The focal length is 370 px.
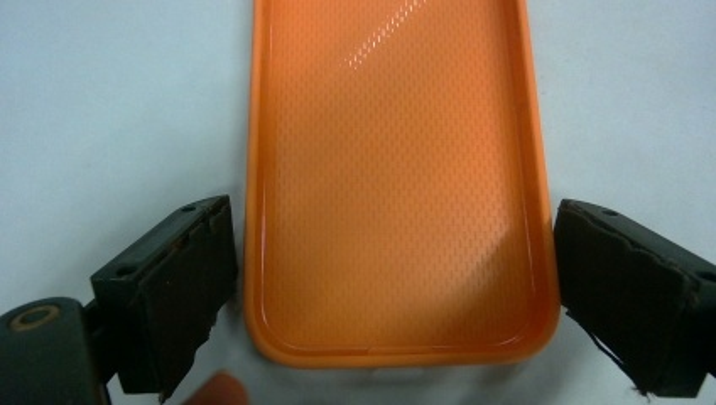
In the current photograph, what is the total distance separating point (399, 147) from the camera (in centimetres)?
9.5

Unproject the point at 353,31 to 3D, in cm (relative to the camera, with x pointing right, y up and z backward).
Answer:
(-0.1, 4.7, -10.0)

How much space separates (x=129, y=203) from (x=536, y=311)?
109mm

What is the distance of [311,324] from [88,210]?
0.07 metres

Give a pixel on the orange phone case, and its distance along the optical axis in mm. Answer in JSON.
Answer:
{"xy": [402, 194], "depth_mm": 93}

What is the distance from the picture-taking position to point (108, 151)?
0.339 feet

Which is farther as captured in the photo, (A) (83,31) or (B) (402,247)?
(A) (83,31)

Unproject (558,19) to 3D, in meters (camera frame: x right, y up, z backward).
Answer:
(0.062, 0.057, -0.113)

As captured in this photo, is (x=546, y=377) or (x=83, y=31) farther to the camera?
(x=83, y=31)

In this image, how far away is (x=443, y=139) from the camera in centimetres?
9.4

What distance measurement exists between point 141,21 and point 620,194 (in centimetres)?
15.1

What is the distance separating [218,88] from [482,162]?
0.08m

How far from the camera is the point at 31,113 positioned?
0.347ft

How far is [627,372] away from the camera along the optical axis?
2.55 inches

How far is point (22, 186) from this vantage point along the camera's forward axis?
0.10 meters

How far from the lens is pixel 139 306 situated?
56 mm

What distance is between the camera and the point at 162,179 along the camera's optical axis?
10.2 cm
